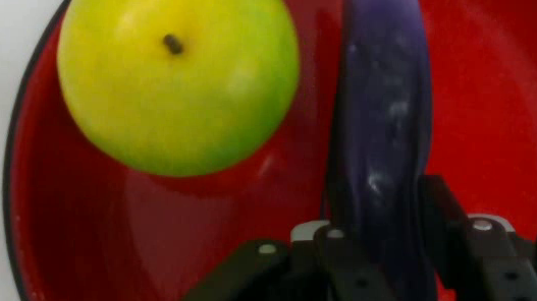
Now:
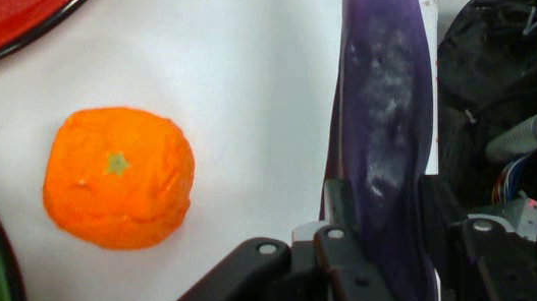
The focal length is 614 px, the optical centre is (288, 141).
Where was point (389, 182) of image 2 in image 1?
moved
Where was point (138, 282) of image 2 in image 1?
out of view
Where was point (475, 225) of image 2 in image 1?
on the gripper
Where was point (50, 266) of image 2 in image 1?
out of view
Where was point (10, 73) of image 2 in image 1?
out of view
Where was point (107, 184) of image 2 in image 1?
out of view
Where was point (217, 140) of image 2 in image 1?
out of view
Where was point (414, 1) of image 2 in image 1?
moved
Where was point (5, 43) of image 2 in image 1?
out of view
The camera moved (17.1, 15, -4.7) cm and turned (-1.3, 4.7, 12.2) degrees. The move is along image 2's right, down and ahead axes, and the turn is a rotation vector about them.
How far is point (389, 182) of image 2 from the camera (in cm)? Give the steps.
Match in image 1: it moved, so can't triangulate
Depth ≈ 18.5 cm
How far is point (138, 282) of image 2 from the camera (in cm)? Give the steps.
Match in image 1: out of view, so can't triangulate
Depth ≈ 26.3 cm
